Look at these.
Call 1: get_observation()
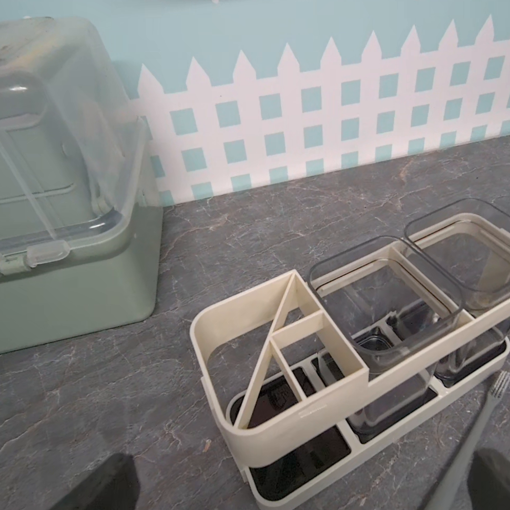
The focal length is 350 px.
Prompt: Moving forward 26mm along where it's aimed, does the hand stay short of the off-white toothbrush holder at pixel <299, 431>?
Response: yes

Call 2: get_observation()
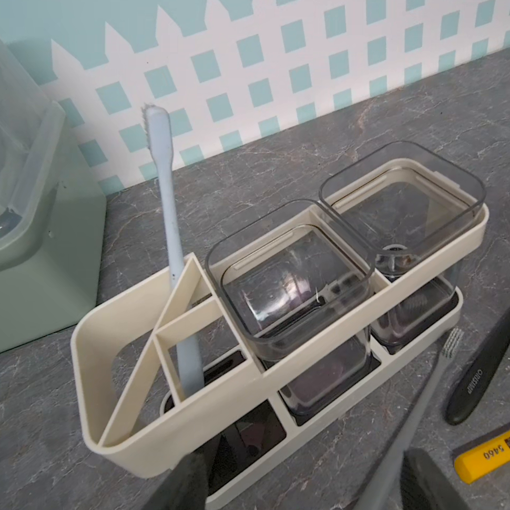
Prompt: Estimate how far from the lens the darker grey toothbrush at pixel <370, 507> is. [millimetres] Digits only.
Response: 206

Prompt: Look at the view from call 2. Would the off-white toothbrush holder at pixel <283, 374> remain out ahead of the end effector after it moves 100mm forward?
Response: no

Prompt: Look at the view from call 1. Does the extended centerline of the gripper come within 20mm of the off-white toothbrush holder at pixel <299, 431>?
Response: no

